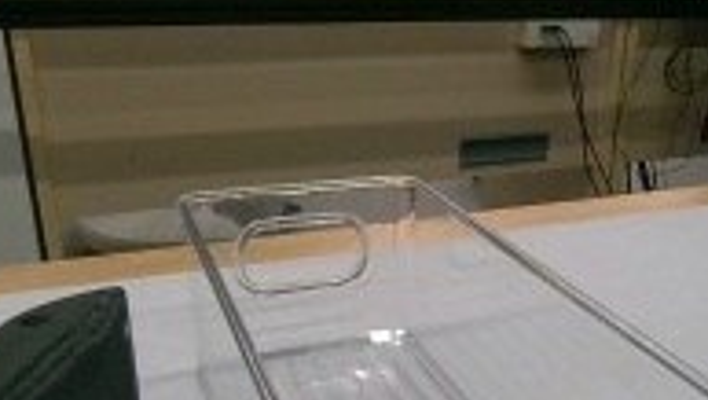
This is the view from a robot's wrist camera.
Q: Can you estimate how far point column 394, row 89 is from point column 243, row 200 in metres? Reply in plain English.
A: Around 1.25 metres, point to point.
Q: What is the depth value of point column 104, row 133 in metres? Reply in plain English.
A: Roughly 1.41 metres.
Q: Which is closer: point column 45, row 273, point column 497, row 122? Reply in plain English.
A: Closer: point column 45, row 273
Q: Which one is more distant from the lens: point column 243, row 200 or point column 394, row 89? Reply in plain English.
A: That would be point column 394, row 89.
